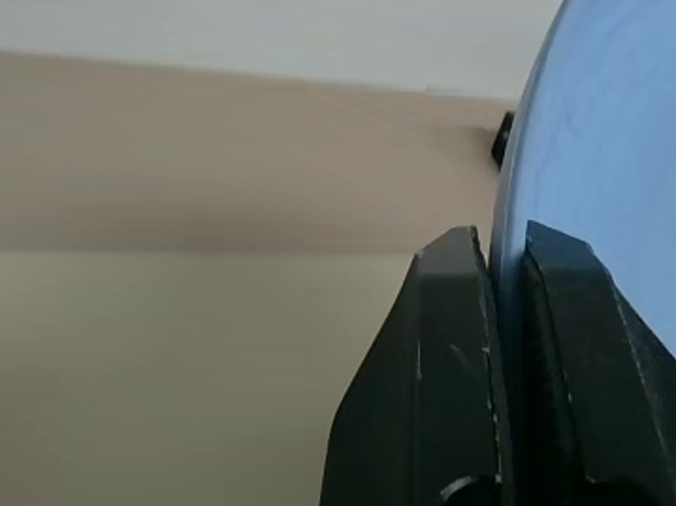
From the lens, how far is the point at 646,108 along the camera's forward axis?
127mm

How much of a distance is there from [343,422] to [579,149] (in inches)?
2.73

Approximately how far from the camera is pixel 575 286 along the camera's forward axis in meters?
0.076

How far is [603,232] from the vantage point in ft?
0.386

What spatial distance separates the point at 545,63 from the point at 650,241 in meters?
0.042

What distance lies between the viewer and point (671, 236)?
126 millimetres

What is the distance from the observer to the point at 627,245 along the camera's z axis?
12.0 cm

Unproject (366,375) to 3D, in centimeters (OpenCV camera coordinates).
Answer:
(0.3, 1.1, 7.1)

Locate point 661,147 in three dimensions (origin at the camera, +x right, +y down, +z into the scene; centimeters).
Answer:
(5.9, -1.9, 12.8)

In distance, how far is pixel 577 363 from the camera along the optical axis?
0.067 metres

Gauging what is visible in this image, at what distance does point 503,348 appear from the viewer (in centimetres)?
8.1

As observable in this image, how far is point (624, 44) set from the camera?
0.124 m

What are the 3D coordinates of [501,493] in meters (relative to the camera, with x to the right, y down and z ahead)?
(0.013, 0.019, 0.061)

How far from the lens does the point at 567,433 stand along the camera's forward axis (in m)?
0.063
